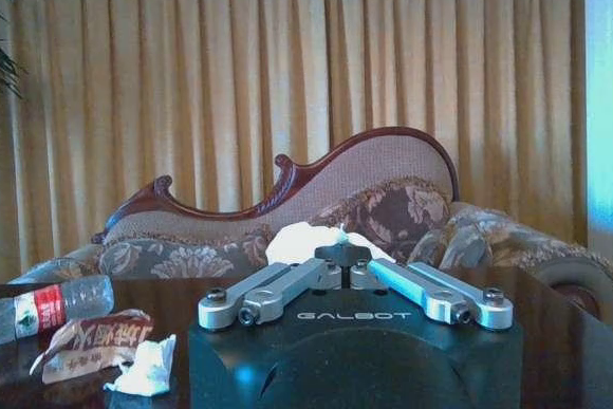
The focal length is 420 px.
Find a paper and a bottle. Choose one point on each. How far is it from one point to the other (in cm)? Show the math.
Paper: pixel (147, 377), depth ~ 41.2 cm
Bottle: pixel (36, 311), depth ~ 53.9 cm
Offset in the image plane ~ 20.1 cm
Depth offset = 53.9 - 41.2 = 12.7 cm
Distance = sqrt(offset in the image plane**2 + depth offset**2) = sqrt(20.1**2 + 12.7**2) = 23.8 cm
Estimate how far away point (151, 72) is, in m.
2.418
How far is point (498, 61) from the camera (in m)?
2.486
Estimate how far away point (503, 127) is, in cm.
249.5
